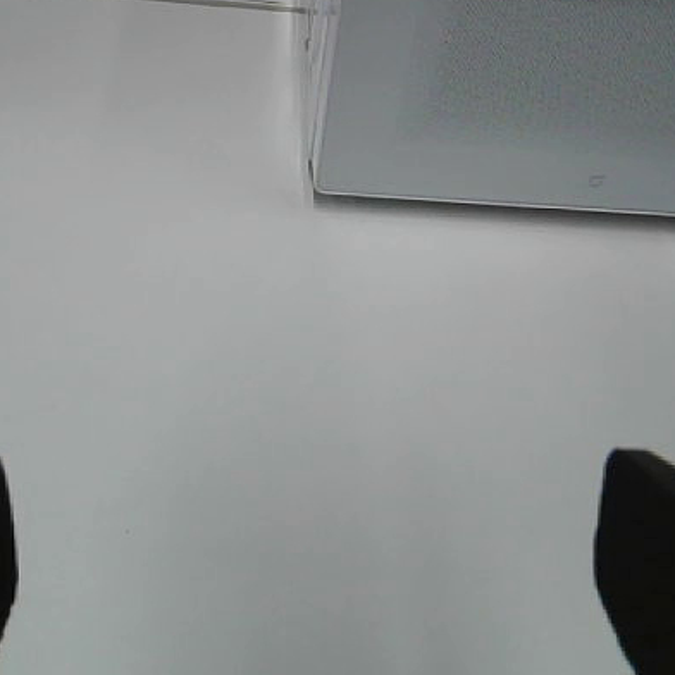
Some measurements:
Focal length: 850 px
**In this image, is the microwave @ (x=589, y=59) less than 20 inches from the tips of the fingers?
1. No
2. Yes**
2

